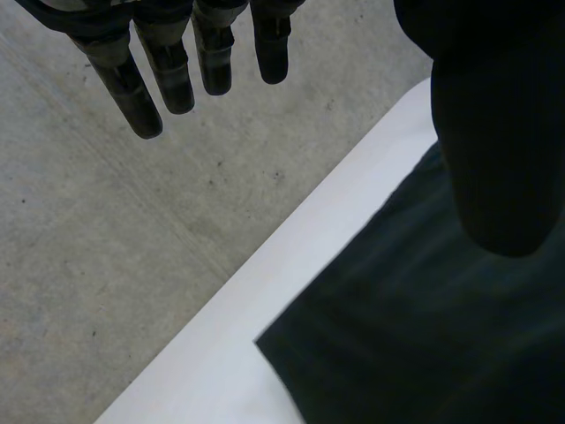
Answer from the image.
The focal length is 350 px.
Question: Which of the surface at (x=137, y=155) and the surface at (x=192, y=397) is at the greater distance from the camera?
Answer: The surface at (x=137, y=155).

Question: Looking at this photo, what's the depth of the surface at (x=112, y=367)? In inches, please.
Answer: Around 21.7 in.

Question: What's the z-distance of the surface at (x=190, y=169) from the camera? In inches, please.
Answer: Around 24.5 in.

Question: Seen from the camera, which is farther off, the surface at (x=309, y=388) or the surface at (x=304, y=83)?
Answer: The surface at (x=304, y=83).

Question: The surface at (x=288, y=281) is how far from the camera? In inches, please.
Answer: Around 17.5 in.

